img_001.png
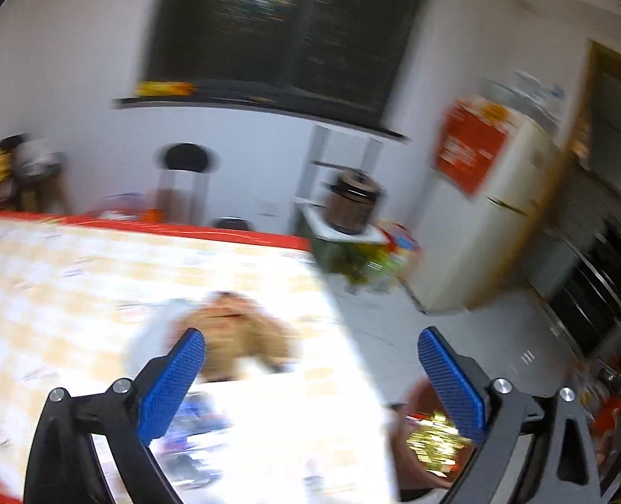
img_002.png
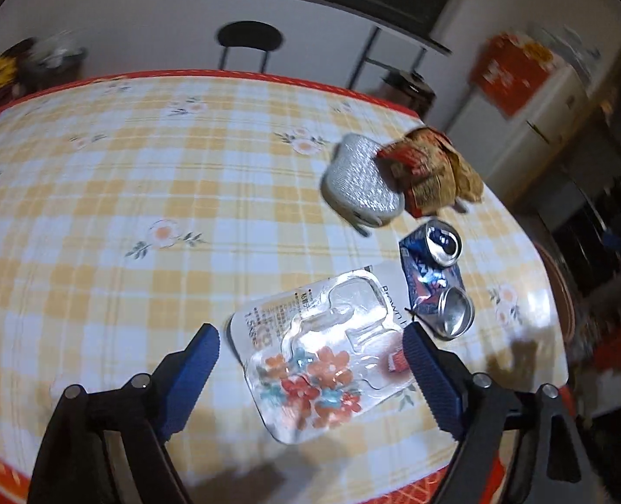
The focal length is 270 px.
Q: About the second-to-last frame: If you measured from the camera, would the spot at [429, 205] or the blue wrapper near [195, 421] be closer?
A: the blue wrapper near [195, 421]
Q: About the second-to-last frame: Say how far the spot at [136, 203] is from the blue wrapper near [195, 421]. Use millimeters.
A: ~1267 millimeters
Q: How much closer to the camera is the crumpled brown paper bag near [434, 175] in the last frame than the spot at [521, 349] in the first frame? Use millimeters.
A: 1247 millimeters
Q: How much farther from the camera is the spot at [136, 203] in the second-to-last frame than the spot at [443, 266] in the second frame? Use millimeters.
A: 900 millimeters
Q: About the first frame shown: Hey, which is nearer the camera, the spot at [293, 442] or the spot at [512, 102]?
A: the spot at [293, 442]
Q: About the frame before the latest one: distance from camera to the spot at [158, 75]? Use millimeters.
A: ~939 millimeters
